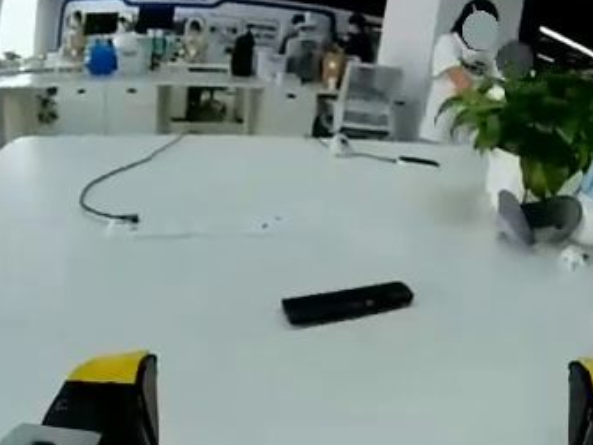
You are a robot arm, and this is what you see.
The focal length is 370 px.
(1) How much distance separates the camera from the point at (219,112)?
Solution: It's 4.637 meters away.
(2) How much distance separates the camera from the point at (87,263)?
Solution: It's 0.429 meters away.
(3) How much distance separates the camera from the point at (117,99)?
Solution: It's 2.358 meters away.
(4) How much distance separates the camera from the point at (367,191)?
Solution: It's 0.753 meters away.
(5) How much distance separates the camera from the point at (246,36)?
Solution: It's 3.184 meters away.
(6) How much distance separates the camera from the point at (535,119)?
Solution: It's 0.554 meters away.
